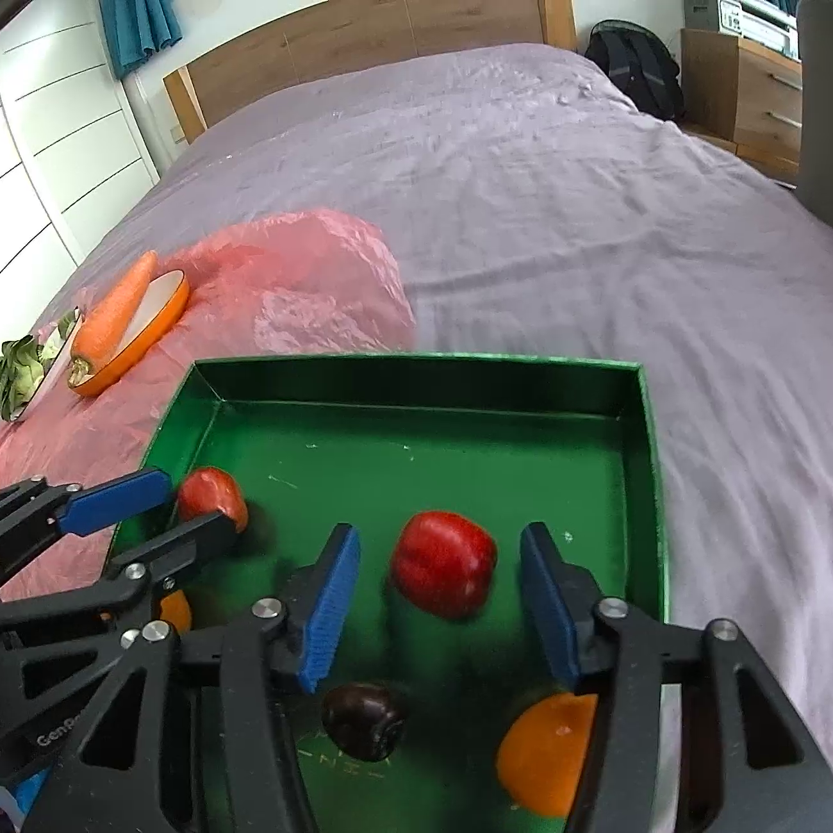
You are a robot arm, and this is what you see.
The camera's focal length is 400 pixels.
(1) How far is the green tray near (363, 441) from me, looking through this camera? In cm, please. Roughly is fine.
Solution: About 18 centimetres
(2) will need to grip the bright red fruit near (442, 562), how wide is it
In cm, please. Roughly is fine.
Solution: About 3 centimetres
(3) Find the real distance, not the image one, between the green tray near (363, 441) and the orange plate near (164, 302). In cm, please. Roughly is fine.
Solution: About 30 centimetres
(4) The bright red fruit near (442, 562) — depth? In cm, please. Roughly is fine.
Solution: About 11 centimetres
